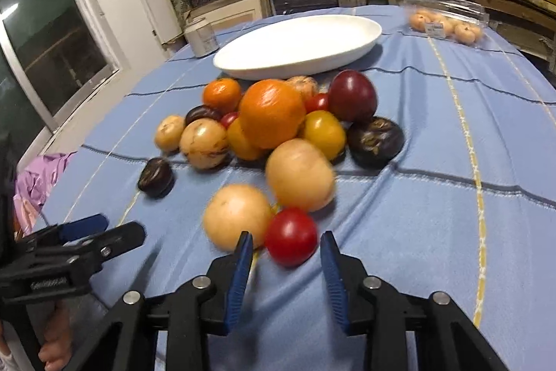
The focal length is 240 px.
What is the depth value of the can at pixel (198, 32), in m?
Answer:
About 0.429 m.
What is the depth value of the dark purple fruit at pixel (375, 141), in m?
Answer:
About 0.154 m.
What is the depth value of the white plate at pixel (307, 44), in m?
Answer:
About 0.342 m.
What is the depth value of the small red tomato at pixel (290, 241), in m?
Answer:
About 0.122 m.
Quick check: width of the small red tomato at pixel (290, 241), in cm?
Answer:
3.1 cm or so.
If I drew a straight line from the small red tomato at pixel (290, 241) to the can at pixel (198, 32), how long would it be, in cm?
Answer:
51.6 cm or so.
